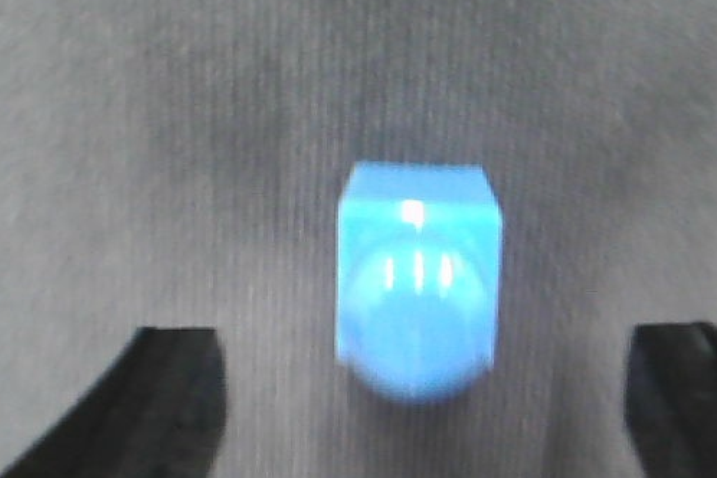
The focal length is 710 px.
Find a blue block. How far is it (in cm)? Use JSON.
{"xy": [419, 225], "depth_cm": 13.2}
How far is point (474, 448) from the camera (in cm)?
17.8
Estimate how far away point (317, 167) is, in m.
0.161
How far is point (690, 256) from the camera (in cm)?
16.7
